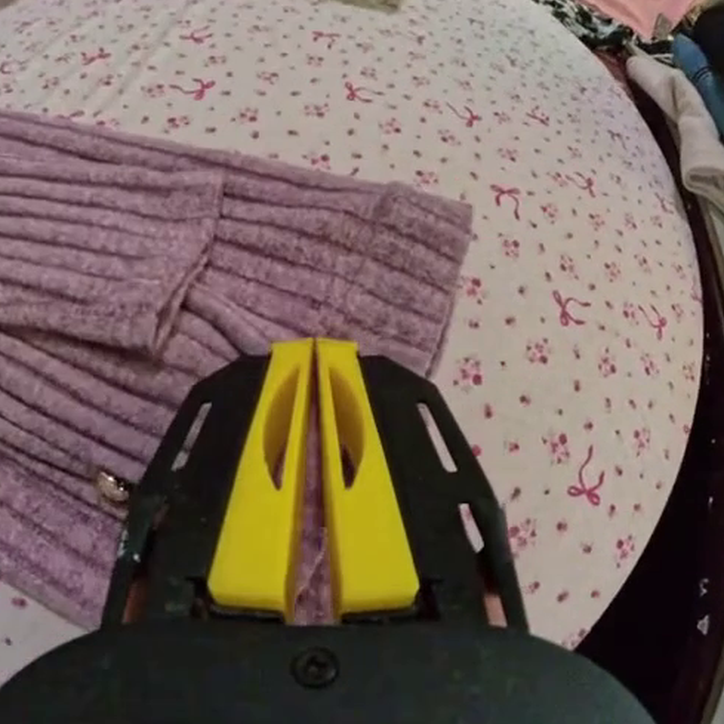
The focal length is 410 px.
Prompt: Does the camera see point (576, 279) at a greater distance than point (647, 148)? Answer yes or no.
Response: No

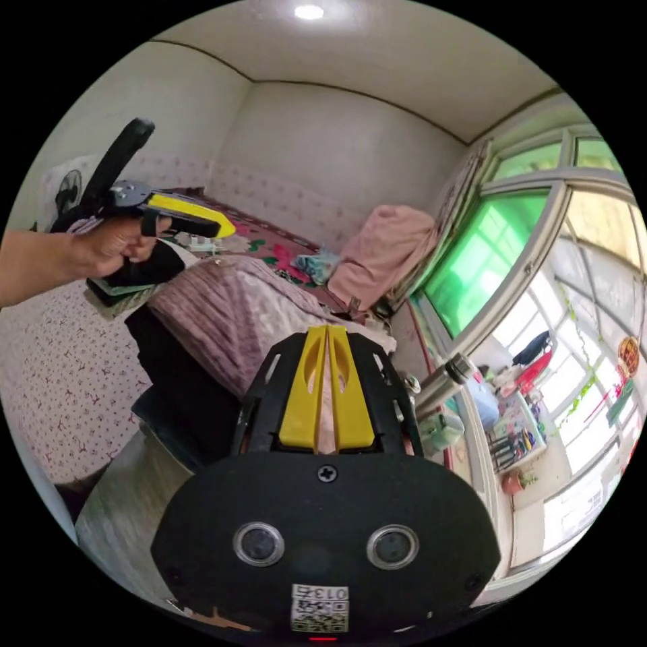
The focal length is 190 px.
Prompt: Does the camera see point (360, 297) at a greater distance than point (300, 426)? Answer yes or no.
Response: Yes

